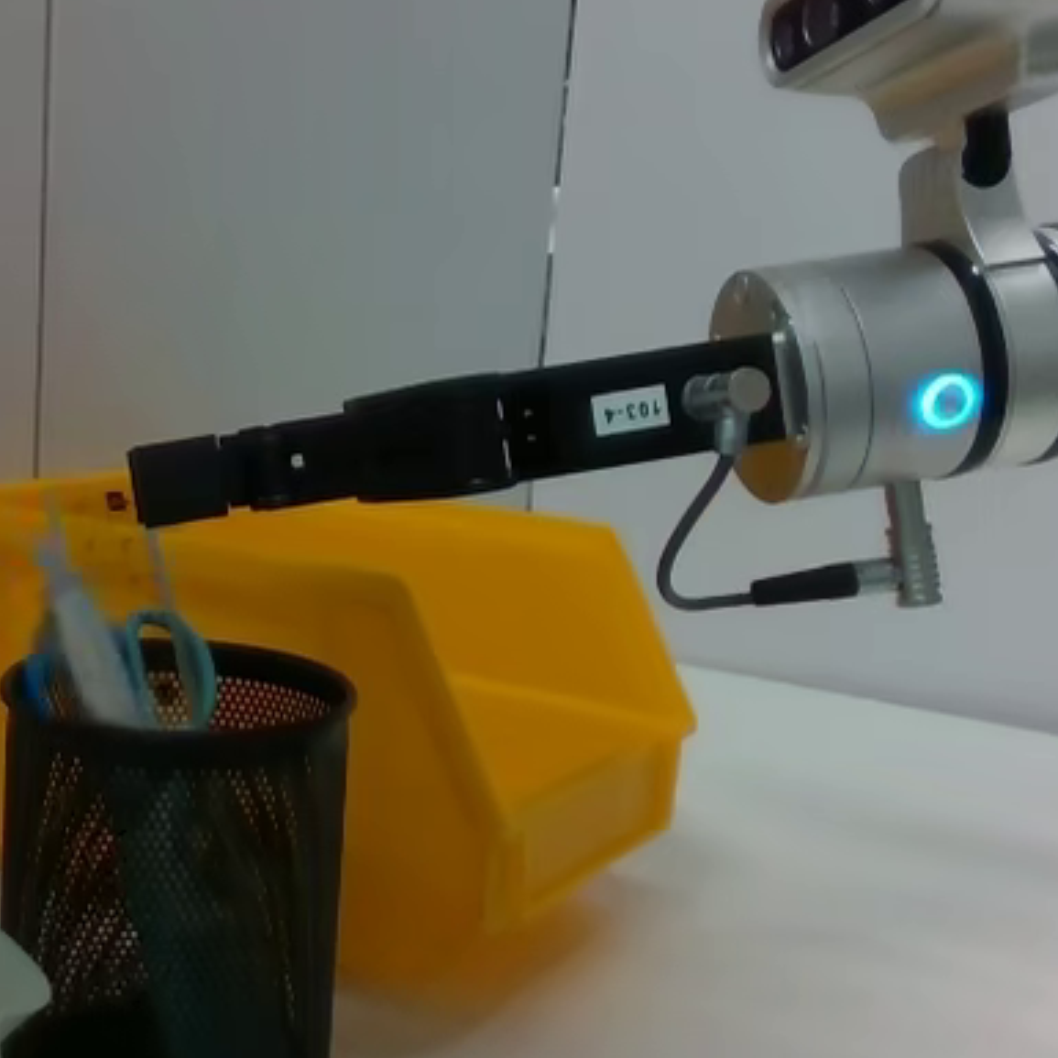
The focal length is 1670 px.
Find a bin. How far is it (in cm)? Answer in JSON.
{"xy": [485, 688], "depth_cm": 57.6}
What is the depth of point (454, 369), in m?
0.834
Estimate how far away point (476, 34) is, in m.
0.804
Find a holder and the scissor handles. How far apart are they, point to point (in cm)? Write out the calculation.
Holder: pixel (174, 921), depth ≈ 36.1 cm
Scissor handles: pixel (122, 660), depth ≈ 39.8 cm
Difference across the image ≈ 5.6 cm
Depth difference = 39.8 - 36.1 = 3.7 cm
Total distance = √(difference across the image² + depth difference²) = √(5.6² + 3.7²) = 6.7 cm
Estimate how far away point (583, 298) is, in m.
0.895
